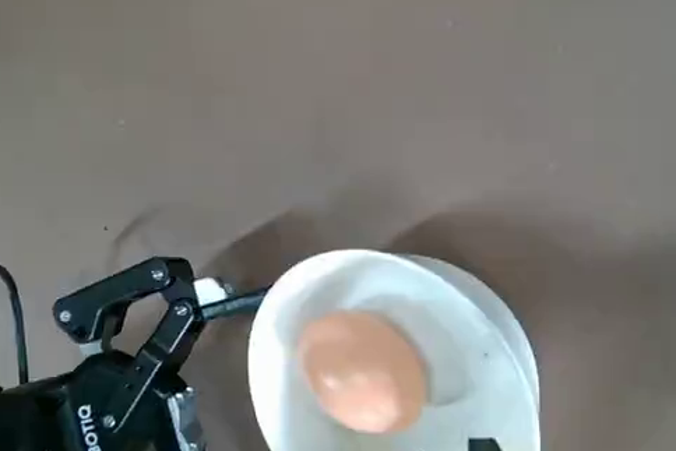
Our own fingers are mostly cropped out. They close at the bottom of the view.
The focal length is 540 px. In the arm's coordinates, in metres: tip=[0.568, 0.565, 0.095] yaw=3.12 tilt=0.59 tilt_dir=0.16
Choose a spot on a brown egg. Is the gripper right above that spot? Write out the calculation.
Brown egg: pixel (362, 365)
Where the gripper would land: (393, 385)
Error right in the picture ≈ -0.011 m
Error up in the picture ≈ 0.007 m
Picture right, in the arm's axes = (cos(yaw), sin(yaw)) = (cos(3.12), sin(3.12)) = (-1.000, 0.022)
Picture up, in the arm's axes = (-sin(yaw), cos(yaw)) = (-0.022, -1.000)
Move = error right · picture right + error up · picture up = -0.011 · (-1.000, 0.022) + 0.007 · (-0.022, -1.000) = (0.011, -0.007) m
Target = tip + move = (0.568, 0.565) + (0.011, -0.007) = (0.579, 0.558) m
Distance to move = √(0.011² + (-0.007)²) = 0.013 m
Lined up (within 0.02 m)? 0.013 < 0.02, so yes
